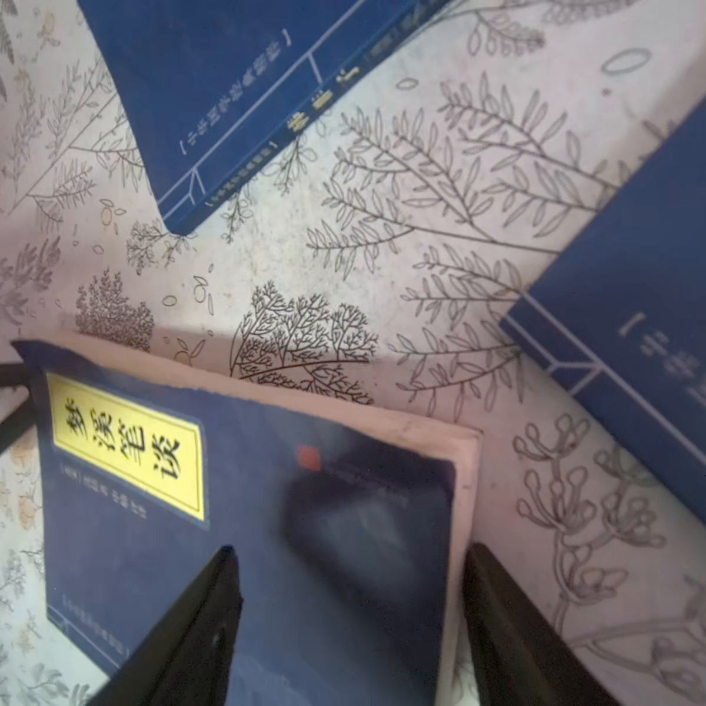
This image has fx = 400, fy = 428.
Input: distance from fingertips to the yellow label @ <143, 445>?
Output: ~0.082 m.
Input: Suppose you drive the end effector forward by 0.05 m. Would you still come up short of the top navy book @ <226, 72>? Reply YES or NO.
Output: YES.
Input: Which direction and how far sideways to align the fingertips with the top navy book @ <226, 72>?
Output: 0.036 m to the left.
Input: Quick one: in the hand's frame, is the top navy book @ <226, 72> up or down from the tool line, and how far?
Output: 0.103 m up.
